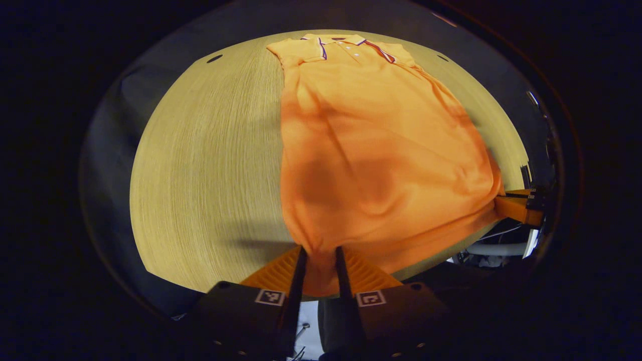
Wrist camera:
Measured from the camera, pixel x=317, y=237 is 14 centimeters away.
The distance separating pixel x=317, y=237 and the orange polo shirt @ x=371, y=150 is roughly 11 centimeters.
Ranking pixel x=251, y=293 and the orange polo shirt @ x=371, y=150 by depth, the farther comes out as the orange polo shirt @ x=371, y=150.
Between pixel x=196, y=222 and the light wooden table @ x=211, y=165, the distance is 8 centimeters.
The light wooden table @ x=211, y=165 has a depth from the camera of 15 centimeters.
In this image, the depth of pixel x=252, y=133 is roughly 16 centimeters.
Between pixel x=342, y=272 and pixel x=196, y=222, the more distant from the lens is pixel x=196, y=222.
